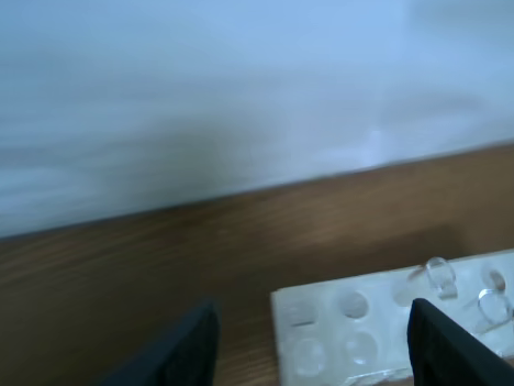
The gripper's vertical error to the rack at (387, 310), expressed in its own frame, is 8 cm down.
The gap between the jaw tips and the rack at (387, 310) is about 12 cm.
